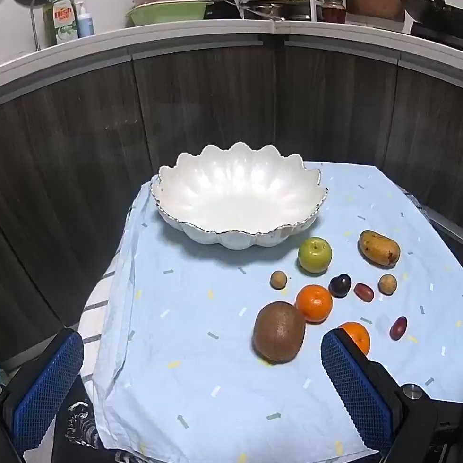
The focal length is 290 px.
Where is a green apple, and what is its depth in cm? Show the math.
Pixel: (314, 253)
Edge pixels: (315, 236), (315, 273)
Size in the image = 273 - 236 = 37 px
Actual size: about 4.9 cm
Depth = focal length * actual size / size in the image = 290 * 4.9 / 37 = 38.4 cm
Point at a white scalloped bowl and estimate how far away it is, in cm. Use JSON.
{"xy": [238, 198], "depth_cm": 52.7}
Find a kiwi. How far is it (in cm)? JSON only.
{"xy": [280, 324], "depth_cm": 27.6}
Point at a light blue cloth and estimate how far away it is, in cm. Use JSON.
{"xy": [185, 397], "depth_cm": 27.0}
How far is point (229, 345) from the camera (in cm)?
31.4
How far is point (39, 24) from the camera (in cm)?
63.7
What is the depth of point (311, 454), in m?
0.208
